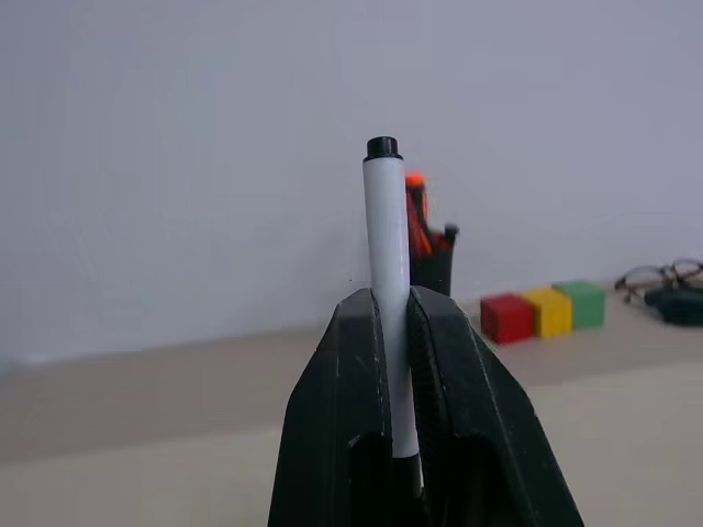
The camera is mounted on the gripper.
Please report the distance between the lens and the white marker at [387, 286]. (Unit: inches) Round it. 4 inches
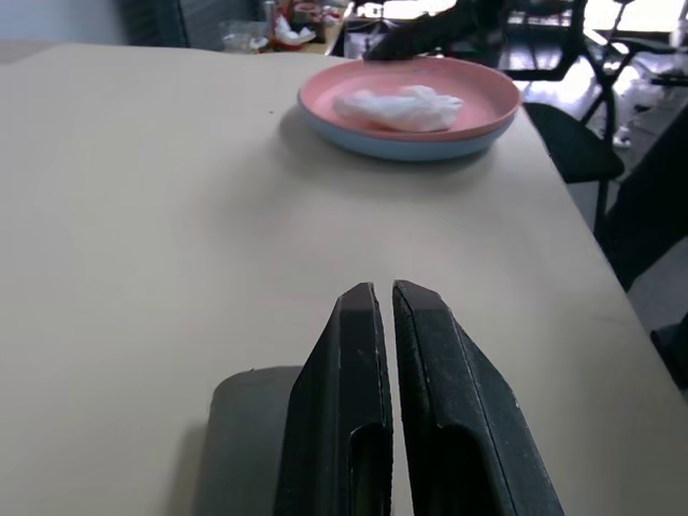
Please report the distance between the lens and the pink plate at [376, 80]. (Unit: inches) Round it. 17 inches
